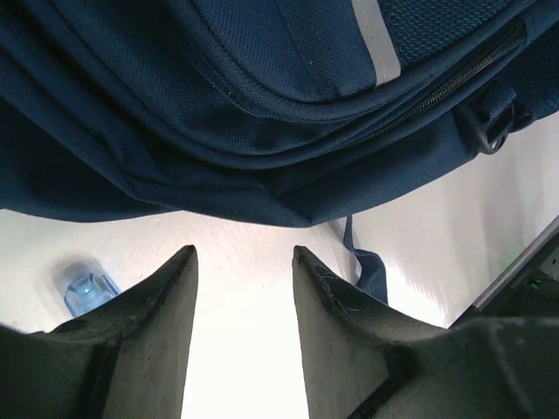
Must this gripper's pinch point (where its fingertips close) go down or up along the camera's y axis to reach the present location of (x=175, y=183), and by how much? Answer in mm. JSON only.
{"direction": "up", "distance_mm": 26}

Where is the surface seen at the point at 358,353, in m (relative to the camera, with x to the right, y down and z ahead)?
(0.012, 0.022, 0.058)

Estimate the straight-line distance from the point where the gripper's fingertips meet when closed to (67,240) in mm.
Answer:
81

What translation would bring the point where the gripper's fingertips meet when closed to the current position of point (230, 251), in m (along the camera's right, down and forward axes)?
(-0.014, 0.005, 0.059)

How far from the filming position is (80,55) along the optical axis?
0.291ft

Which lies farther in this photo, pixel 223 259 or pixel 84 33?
pixel 223 259

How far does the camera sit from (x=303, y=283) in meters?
0.113

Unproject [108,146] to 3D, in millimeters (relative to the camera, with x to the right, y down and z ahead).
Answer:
(-47, -17, 99)

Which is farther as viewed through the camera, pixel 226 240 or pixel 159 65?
pixel 226 240

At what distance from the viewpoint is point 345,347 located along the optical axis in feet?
0.217

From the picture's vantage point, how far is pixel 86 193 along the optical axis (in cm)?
11.1

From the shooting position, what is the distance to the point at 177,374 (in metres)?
0.100

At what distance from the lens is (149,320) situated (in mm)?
75

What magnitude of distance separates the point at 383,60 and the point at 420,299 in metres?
0.249

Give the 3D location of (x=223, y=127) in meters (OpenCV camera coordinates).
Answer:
(-0.017, -0.025, 0.111)

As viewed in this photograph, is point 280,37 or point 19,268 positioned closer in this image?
point 280,37

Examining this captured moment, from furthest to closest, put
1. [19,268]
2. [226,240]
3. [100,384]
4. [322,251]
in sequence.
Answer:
[322,251]
[226,240]
[19,268]
[100,384]

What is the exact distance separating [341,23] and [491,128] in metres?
0.122

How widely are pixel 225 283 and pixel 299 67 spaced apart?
0.136m

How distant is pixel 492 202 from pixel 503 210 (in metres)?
0.024

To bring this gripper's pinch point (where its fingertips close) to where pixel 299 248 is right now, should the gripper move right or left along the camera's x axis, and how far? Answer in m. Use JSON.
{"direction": "right", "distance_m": 0.022}

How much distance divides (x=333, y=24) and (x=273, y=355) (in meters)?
0.200

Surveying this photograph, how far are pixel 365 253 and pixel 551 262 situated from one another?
27.7cm

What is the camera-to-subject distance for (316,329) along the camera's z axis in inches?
3.62

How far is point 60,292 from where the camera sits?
0.161m

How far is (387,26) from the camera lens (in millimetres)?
115

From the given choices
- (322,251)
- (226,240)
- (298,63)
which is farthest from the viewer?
(322,251)
